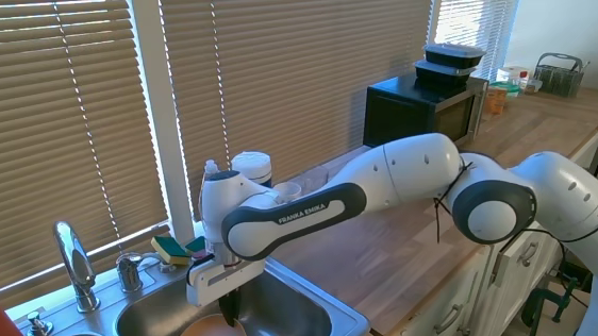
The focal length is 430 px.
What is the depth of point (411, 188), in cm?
70.8
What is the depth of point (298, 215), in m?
0.71
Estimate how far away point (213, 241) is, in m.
0.84
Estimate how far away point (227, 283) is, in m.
0.89
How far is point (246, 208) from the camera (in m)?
0.74
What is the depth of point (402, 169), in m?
0.70
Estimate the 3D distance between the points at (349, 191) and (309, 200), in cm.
6.8
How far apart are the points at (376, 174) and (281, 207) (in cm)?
16.8
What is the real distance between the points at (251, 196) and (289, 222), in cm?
13.7
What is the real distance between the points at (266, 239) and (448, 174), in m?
0.32
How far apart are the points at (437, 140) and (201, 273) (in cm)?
49.6
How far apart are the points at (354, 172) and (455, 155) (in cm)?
16.5
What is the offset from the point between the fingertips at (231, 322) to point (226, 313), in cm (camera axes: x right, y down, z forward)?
-0.9, -2.7, -2.3
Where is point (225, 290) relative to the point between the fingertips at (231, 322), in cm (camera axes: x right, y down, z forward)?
-0.5, -8.5, -6.6
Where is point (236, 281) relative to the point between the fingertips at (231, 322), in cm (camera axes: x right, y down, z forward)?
1.7, -10.1, -4.4
